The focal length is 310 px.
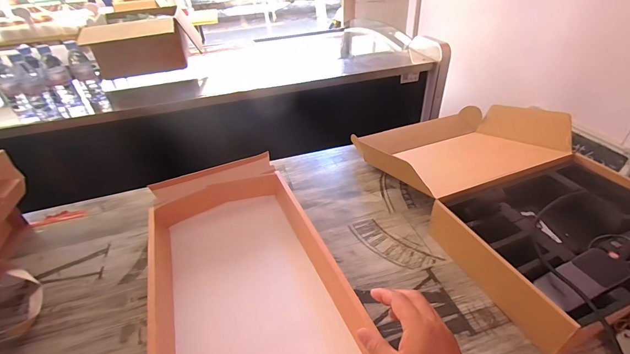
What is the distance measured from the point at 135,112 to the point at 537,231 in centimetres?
118.7

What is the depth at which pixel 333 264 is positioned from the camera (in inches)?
19.20

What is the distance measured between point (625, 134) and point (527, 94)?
0.43m

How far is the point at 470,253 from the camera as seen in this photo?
1.671 feet

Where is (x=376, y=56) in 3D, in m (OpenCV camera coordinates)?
(0.252, -0.493, 1.289)

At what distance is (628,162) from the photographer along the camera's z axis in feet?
3.54

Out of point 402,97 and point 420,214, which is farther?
point 402,97

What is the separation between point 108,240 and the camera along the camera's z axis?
64.4cm

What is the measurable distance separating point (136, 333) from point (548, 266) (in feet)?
2.03

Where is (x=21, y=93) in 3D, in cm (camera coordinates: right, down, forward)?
(-88.5, -25.2, 95.0)

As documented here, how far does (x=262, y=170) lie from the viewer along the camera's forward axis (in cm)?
71.6

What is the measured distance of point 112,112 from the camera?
3.520 feet

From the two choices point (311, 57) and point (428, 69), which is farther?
point (311, 57)

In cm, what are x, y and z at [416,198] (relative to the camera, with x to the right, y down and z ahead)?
(22.4, 4.7, 69.6)

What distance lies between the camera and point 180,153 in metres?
1.20

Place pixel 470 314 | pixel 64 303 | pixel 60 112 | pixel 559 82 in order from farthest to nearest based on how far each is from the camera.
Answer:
pixel 559 82 > pixel 60 112 > pixel 64 303 > pixel 470 314

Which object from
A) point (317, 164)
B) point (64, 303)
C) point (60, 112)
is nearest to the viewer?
point (64, 303)

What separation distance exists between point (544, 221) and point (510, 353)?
270mm

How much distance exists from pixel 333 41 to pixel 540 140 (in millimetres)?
1770

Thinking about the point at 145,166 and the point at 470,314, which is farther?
the point at 145,166

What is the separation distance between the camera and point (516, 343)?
1.431ft

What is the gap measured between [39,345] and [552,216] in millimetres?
902

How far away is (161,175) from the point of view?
1217mm
